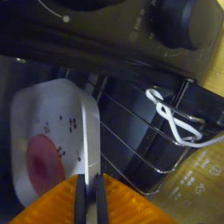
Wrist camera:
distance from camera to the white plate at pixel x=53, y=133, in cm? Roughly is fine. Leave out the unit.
18
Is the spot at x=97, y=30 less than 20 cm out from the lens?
yes
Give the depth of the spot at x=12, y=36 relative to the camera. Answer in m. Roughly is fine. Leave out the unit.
0.07
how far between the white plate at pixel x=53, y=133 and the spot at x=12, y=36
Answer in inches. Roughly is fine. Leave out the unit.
5
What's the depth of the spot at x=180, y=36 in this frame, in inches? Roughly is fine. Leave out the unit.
4
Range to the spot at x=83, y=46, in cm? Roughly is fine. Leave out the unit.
9
